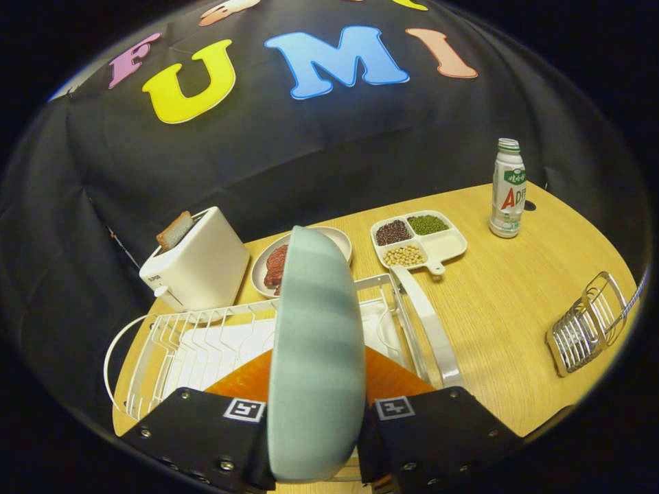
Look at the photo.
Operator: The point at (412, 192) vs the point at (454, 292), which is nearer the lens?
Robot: point at (454, 292)
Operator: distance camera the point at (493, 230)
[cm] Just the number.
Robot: 31.9
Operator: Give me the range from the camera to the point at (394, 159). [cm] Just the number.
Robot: 55.5
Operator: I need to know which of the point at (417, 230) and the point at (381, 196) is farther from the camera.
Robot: point at (381, 196)
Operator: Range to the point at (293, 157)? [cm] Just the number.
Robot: 52.4
